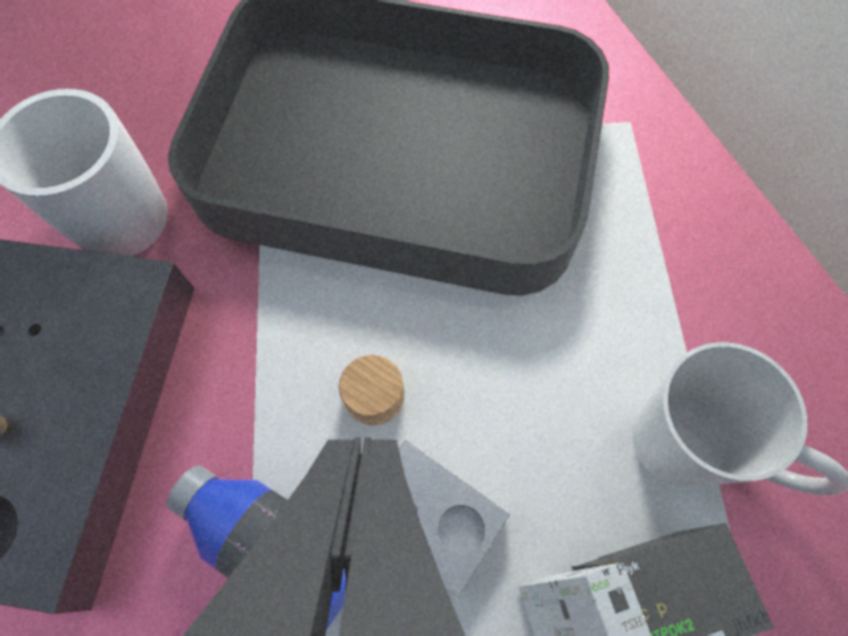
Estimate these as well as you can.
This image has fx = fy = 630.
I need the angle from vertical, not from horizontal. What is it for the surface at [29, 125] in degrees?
1
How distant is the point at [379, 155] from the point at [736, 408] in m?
0.311
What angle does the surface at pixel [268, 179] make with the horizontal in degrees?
0
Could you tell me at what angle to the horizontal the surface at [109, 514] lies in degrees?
90
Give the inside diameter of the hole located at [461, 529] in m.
0.028
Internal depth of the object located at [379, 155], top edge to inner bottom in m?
0.045
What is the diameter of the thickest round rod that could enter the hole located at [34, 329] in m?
0.009
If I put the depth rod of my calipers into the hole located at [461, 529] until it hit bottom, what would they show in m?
0.011
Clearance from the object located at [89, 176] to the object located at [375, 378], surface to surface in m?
0.184
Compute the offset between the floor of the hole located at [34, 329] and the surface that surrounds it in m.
0.009
